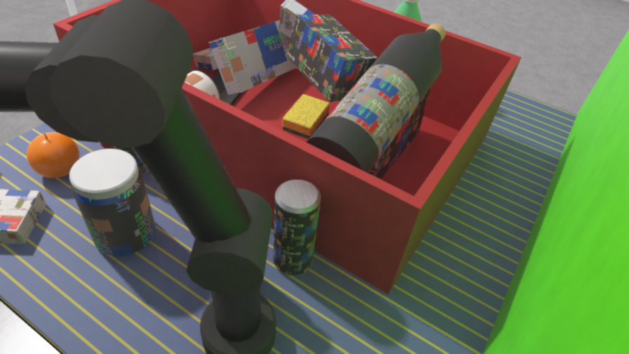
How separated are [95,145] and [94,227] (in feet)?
0.78

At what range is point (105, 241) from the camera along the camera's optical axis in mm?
573

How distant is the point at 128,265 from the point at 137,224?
62mm

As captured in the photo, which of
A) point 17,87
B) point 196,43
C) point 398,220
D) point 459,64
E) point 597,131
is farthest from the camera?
point 196,43

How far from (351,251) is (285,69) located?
44.8 centimetres

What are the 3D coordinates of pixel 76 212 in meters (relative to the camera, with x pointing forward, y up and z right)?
(0.645, -0.050, -0.337)

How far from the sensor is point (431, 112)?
2.815ft

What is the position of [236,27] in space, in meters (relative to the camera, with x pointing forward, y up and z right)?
(1.013, 0.334, -0.173)

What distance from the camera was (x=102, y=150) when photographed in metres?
0.56

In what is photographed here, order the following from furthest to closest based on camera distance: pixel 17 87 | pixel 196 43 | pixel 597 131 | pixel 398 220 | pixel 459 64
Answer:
pixel 196 43, pixel 459 64, pixel 597 131, pixel 398 220, pixel 17 87

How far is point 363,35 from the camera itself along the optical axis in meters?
0.84

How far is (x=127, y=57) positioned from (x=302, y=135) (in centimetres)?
55.4

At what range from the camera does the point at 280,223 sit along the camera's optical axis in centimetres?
53.2

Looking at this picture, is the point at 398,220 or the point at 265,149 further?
the point at 265,149

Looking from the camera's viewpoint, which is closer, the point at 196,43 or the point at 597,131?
the point at 597,131

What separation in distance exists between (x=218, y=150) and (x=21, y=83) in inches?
12.67

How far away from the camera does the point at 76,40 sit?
1.028ft

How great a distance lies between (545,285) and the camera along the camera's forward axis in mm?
404

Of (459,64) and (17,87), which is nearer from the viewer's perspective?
(17,87)

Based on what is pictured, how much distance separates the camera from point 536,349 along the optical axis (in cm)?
32.4

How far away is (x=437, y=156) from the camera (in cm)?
79.1

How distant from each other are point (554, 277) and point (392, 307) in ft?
0.77

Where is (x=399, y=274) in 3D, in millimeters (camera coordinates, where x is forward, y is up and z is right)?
(603, -129, 113)
